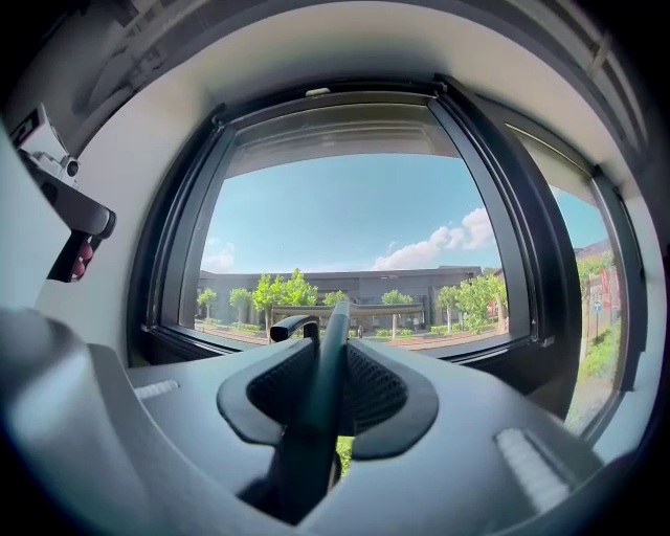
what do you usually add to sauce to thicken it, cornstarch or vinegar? cornstarch
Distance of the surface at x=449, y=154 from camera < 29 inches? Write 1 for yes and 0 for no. 1
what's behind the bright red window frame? the frame is black, not red; there are trees and a building outside
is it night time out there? no, it's daytime
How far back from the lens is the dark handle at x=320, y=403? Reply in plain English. It's 2.7 inches away.
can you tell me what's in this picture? it's a fisheye view of a gripper holding a dark-handled tool in front of a window, with trees, a long low building and a blue sky outside.
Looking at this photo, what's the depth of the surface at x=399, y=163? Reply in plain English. Its depth is about 14.5 inches.
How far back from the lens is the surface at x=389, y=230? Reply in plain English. The surface at x=389, y=230 sits about 13.3 inches away.
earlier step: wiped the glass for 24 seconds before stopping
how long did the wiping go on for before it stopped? it went on for 24 seconds.
